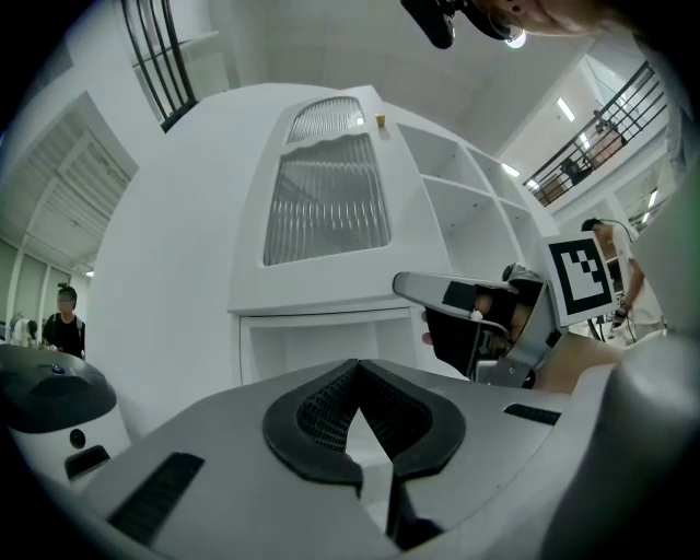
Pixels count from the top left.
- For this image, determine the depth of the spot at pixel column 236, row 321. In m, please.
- Estimated at 0.211 meters.
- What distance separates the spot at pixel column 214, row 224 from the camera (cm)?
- The camera is 46.7 centimeters from the spot at pixel column 214, row 224.
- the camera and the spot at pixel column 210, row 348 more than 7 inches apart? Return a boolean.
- true
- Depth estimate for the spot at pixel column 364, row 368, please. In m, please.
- I'd estimate 0.095 meters.
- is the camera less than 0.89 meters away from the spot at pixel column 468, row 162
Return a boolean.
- true
